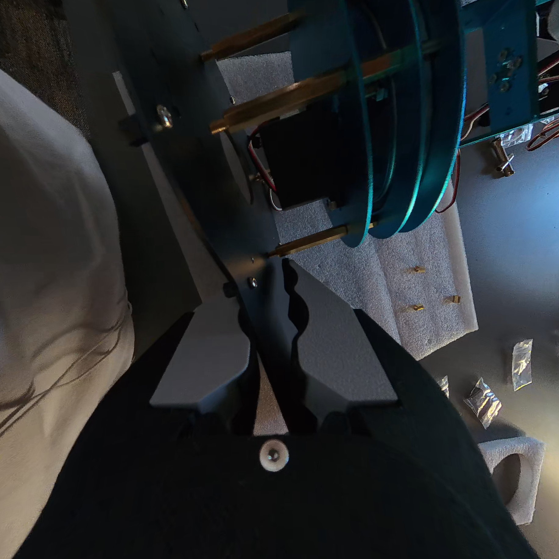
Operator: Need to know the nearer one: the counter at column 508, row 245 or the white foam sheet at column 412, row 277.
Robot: The white foam sheet, it seems.
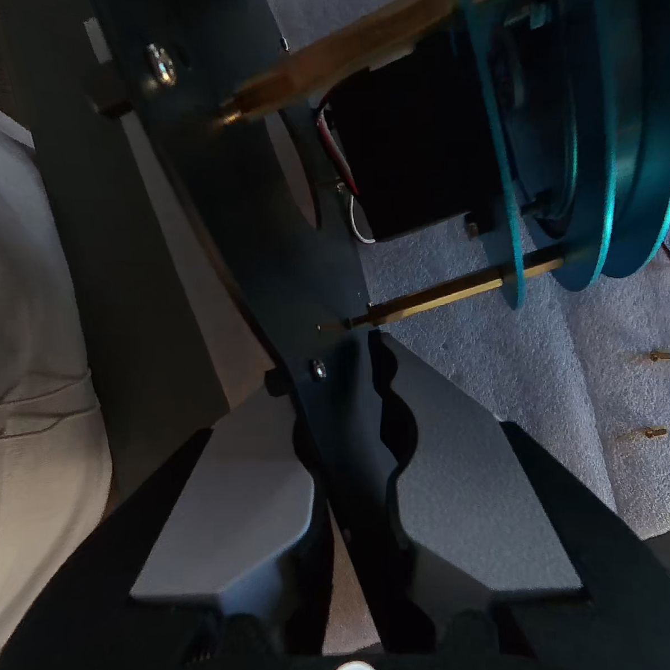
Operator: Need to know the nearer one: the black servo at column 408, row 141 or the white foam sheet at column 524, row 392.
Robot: The black servo, it seems.
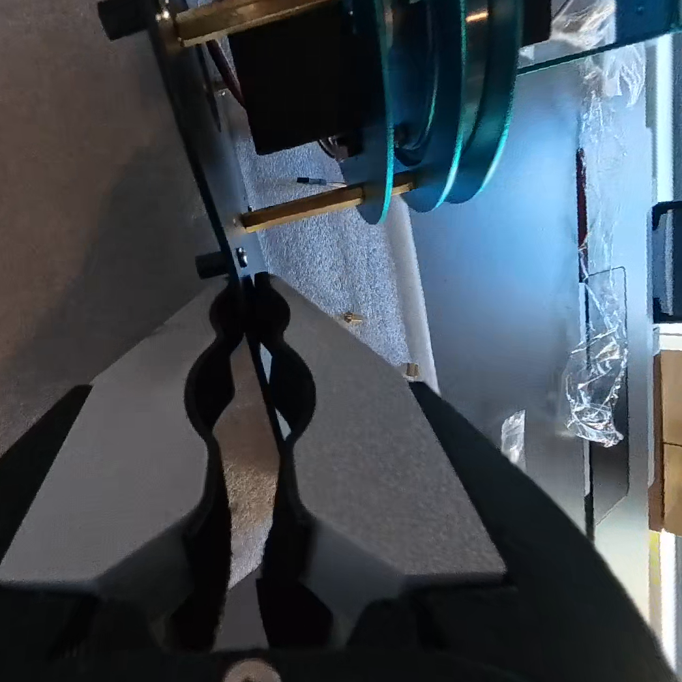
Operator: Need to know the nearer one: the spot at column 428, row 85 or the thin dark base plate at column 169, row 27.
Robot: The thin dark base plate at column 169, row 27, it seems.
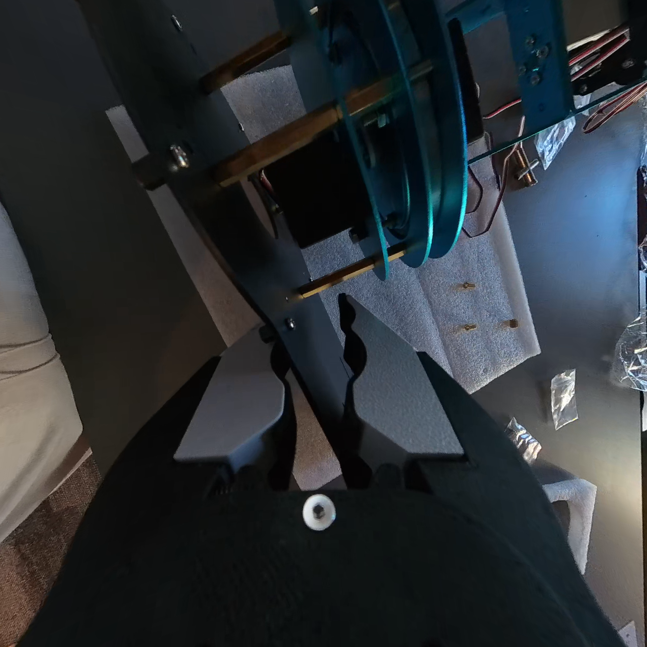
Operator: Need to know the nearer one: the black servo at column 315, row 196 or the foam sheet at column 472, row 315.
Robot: The black servo, it seems.
